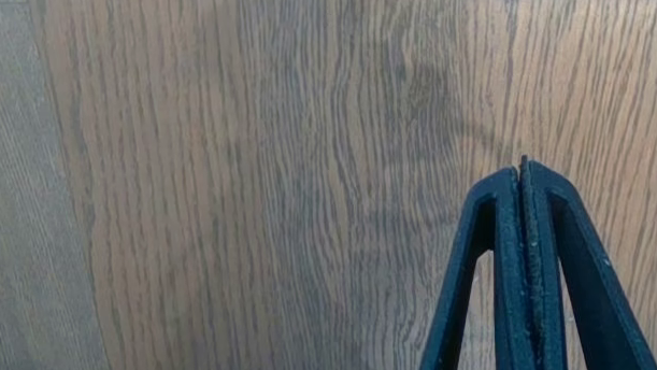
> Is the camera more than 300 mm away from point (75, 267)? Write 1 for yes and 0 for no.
1
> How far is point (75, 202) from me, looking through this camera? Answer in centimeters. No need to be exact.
I'd estimate 48 cm.
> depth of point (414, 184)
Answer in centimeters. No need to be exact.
Close to 43 cm.
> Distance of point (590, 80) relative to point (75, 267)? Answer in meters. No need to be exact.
Roughly 0.36 m.
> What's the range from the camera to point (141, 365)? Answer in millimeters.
About 513 mm.
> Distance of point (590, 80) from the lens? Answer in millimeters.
Approximately 395 mm.
